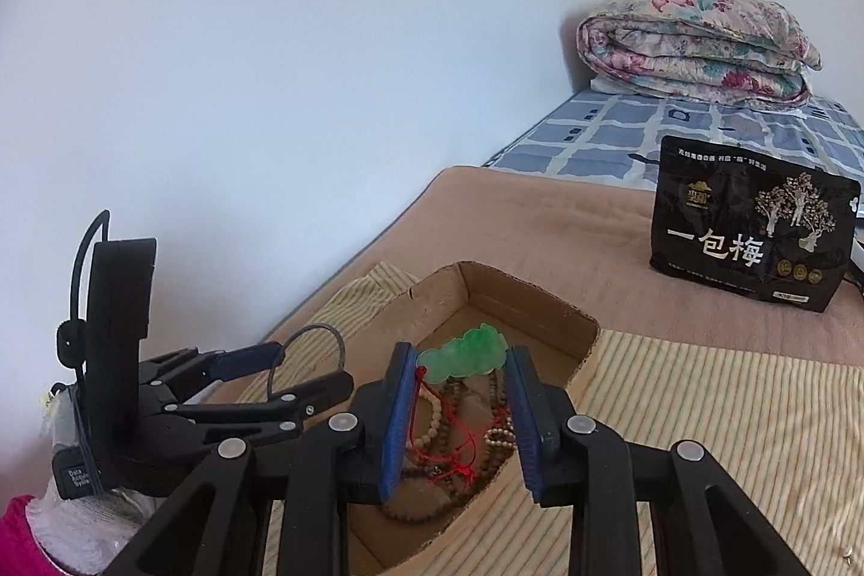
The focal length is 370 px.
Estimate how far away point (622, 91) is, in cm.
94.3
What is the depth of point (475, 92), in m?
0.692
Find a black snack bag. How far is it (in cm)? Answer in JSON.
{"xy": [754, 234], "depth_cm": 28.4}
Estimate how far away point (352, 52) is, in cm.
46.1
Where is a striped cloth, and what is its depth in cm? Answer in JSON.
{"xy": [723, 440], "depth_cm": 21.0}
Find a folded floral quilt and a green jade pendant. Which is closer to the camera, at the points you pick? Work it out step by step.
Folded floral quilt: at (693, 46), depth ≈ 73.9 cm
Green jade pendant: at (467, 355), depth ≈ 12.2 cm
Depths: 12.2 < 73.9
Answer: green jade pendant
